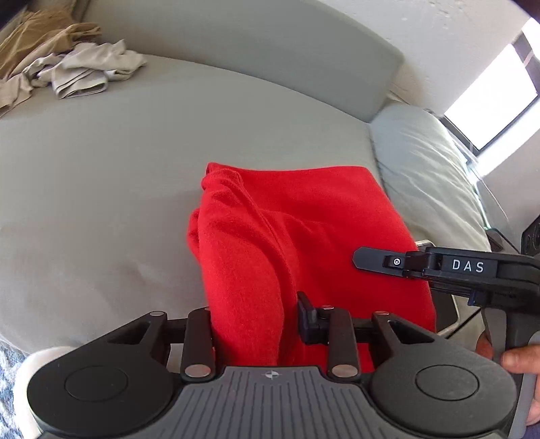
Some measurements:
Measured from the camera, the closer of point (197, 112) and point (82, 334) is point (82, 334).
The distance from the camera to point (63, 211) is 7.5 inches.
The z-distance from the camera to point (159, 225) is 9.4 inches.
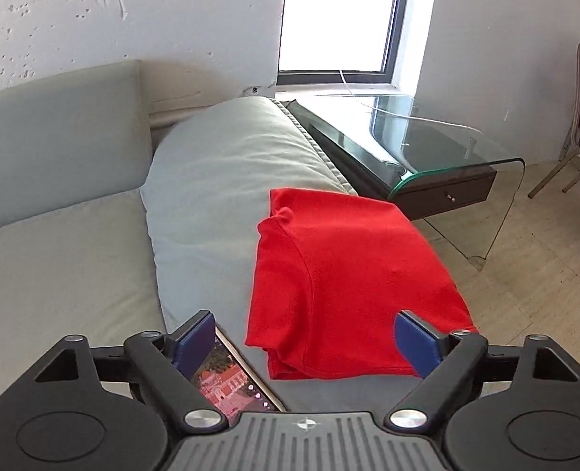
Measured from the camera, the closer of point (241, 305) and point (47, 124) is point (241, 305).
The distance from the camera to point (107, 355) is 3.5 inches.
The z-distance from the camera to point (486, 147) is 32.0 inches.
